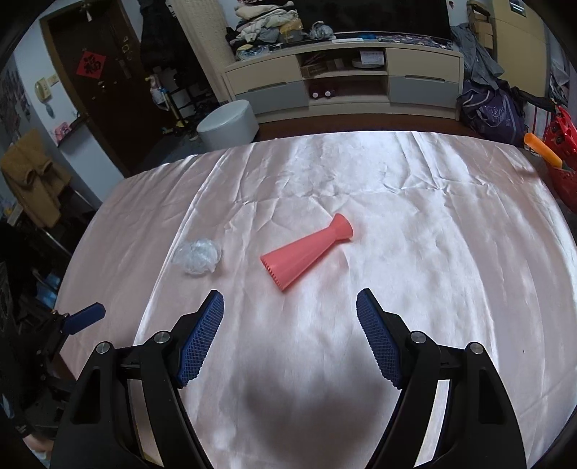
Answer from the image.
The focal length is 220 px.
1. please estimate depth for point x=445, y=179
Around 0.236 meters.
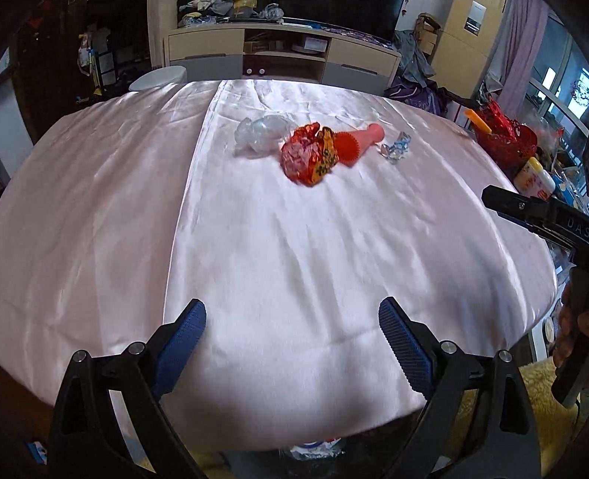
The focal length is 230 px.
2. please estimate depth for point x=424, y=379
Around 0.062 meters.
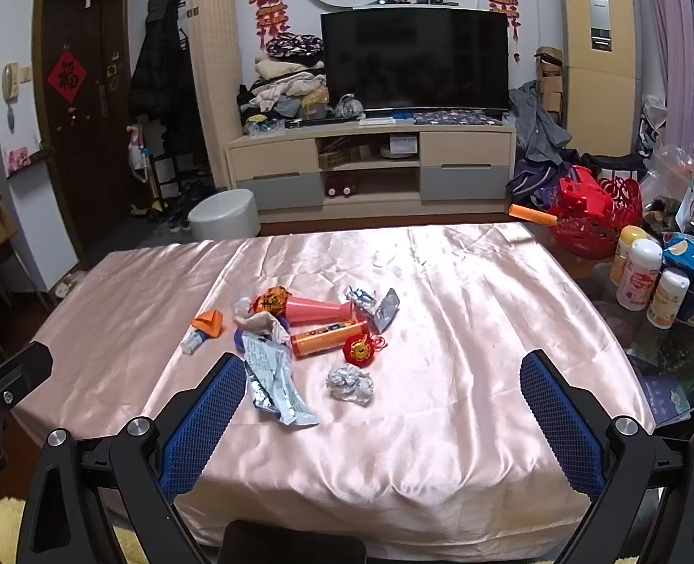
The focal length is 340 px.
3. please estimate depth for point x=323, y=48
Around 1.592 meters.
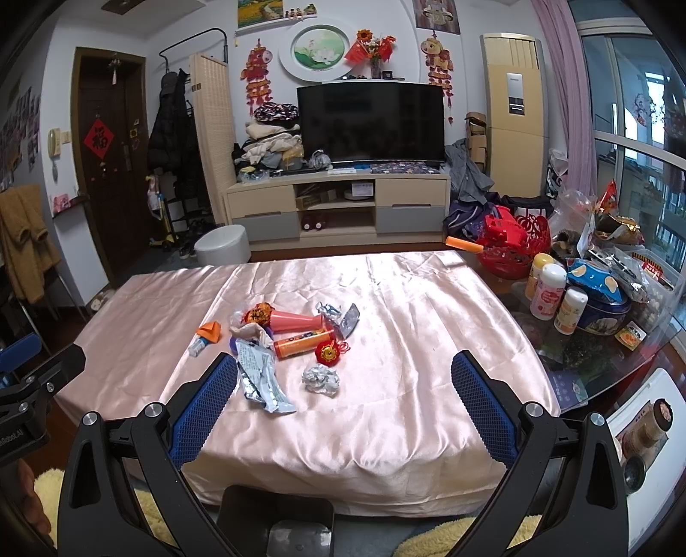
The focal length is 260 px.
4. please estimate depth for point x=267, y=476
Around 0.271 meters.
